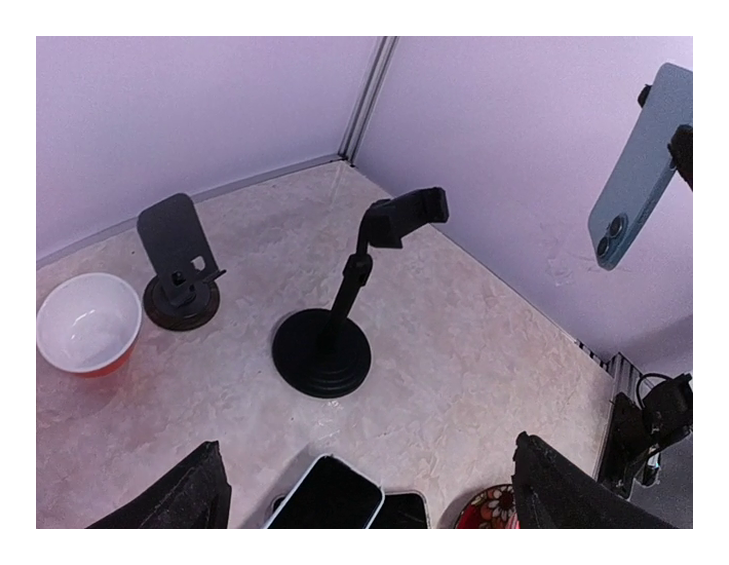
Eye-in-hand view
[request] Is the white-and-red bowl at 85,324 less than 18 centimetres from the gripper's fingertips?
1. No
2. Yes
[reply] 1. No
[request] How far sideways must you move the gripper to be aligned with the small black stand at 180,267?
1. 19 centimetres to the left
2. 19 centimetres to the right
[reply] 1. 19 centimetres to the left
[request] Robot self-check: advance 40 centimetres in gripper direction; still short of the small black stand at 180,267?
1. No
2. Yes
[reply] 1. No
